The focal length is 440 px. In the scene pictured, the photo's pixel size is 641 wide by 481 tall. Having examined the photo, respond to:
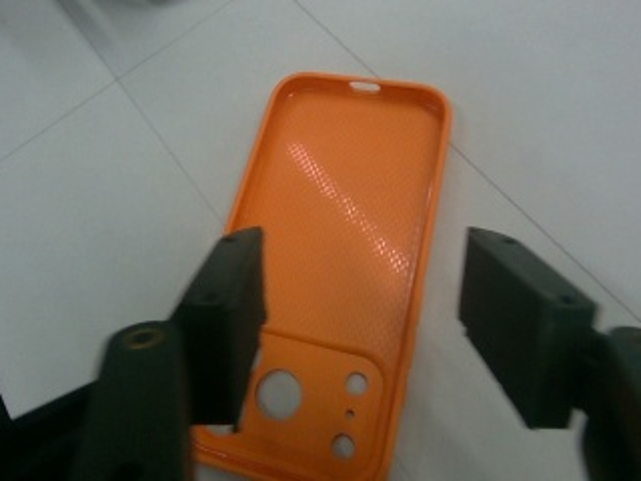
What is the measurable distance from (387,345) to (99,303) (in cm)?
11.6

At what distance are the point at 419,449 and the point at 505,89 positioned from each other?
14.5 centimetres

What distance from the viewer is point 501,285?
83mm

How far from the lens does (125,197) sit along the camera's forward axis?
190 mm

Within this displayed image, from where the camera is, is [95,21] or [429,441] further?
[95,21]

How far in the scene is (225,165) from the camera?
188 mm

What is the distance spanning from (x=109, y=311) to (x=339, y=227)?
0.098 m

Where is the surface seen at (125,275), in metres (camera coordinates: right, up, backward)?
(-0.080, -0.014, -0.178)

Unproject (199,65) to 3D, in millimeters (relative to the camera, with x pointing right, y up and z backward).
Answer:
(-58, 84, -208)

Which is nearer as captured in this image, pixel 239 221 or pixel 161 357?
pixel 161 357

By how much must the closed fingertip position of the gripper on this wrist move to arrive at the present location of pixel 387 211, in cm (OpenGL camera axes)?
(1.6, 1.8, -5.7)

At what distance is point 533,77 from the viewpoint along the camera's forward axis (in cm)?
18.1

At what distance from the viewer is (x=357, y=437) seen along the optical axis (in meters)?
0.144

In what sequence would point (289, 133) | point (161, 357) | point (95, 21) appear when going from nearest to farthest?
point (161, 357)
point (289, 133)
point (95, 21)

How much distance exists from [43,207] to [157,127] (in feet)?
0.204

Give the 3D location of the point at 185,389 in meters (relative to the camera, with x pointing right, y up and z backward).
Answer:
(-0.019, -0.021, -0.062)

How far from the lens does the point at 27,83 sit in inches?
8.70

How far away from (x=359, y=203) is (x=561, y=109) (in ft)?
0.298

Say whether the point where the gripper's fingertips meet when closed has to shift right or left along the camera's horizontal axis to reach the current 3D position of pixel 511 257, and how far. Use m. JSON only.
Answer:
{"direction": "right", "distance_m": 0.028}

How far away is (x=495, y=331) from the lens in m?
0.086

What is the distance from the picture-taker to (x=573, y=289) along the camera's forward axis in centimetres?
7.4

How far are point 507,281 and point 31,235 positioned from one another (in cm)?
19.6

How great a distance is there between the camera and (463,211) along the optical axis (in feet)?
0.545

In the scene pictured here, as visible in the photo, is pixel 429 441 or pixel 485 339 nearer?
pixel 485 339

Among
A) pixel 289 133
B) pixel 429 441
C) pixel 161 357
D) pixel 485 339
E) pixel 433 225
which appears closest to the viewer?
pixel 161 357

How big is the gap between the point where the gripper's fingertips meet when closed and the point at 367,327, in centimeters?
5.0

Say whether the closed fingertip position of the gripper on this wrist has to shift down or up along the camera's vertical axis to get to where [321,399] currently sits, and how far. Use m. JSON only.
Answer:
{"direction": "down", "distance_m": 0.048}
